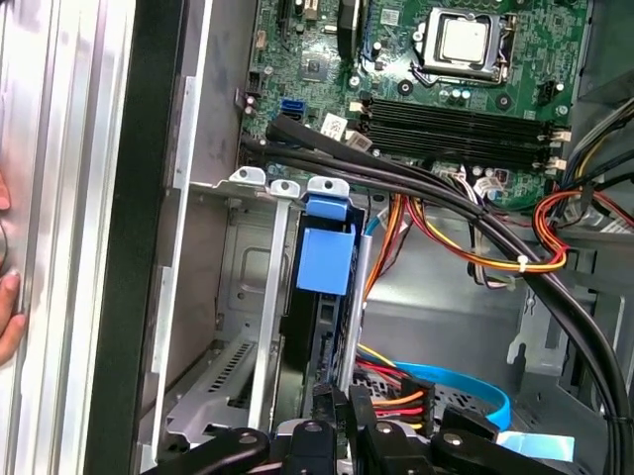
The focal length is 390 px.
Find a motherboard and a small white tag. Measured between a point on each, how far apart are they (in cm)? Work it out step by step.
Motherboard: at (360, 69), depth ≈ 30.0 cm
Small white tag: at (333, 128), depth ≈ 23.5 cm
Offset in the image plane ≈ 6.8 cm
Depth offset = 30.0 - 23.5 = 6.5 cm
Straight-line distance = sqrt(offset in the image plane^2 + depth offset^2) = sqrt(6.8^2 + 6.5^2) = 9.4 cm
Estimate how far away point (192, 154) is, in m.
0.158
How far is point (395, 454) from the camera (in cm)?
9.3
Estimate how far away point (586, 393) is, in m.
0.299
